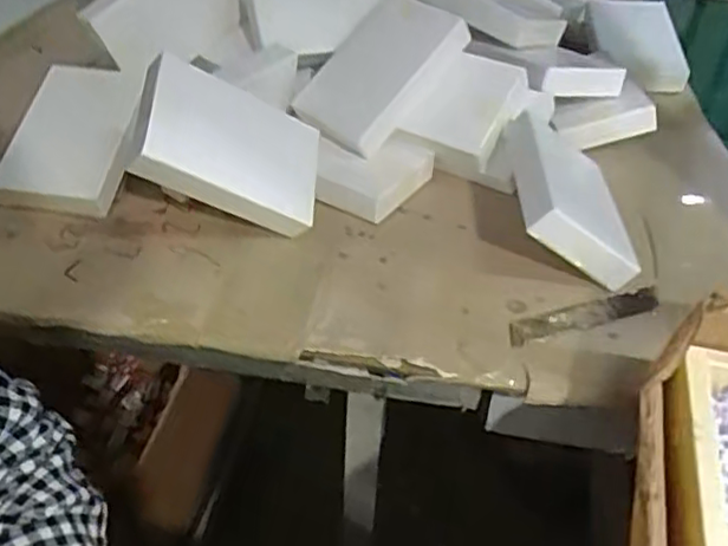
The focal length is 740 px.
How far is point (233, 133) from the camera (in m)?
0.422
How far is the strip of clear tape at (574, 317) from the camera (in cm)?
41.3
